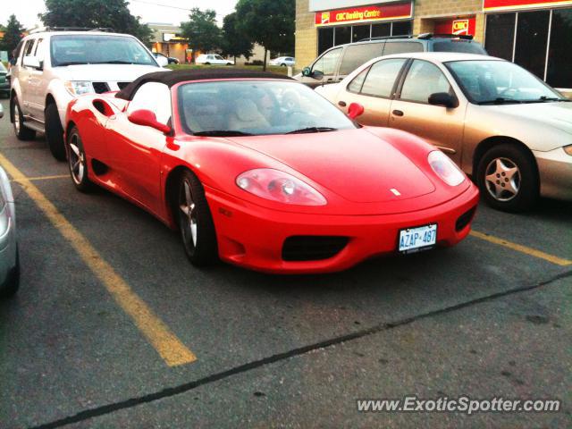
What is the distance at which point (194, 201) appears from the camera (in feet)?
12.9

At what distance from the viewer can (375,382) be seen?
2.71 m

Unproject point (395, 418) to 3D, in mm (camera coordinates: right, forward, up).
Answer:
(433, 2469, -808)

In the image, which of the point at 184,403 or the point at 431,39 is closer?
the point at 184,403

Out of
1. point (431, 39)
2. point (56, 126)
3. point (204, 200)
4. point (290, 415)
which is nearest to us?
point (290, 415)

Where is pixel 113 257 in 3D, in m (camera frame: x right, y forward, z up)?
(-1.21, 4.36, -0.30)

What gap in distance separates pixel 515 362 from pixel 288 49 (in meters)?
54.0

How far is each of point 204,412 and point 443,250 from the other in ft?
8.33

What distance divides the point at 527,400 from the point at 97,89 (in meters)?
6.61

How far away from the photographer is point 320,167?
3857 millimetres

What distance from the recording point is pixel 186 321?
334 centimetres

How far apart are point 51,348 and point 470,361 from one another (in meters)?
1.99

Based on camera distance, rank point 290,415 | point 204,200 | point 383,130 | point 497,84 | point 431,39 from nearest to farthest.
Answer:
point 290,415
point 204,200
point 383,130
point 497,84
point 431,39

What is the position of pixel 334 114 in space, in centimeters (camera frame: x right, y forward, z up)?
(39, 495, 79)

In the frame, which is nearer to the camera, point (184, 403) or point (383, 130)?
point (184, 403)

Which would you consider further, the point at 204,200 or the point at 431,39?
the point at 431,39

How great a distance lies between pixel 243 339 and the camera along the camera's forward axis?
10.2 ft

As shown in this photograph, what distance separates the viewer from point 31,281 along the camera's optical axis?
3.86 metres

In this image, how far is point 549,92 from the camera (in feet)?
21.5

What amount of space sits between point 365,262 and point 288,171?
710 mm

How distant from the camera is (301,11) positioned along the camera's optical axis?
2927 centimetres

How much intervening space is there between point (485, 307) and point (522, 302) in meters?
0.25

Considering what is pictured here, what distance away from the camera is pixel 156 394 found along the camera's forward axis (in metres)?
2.61
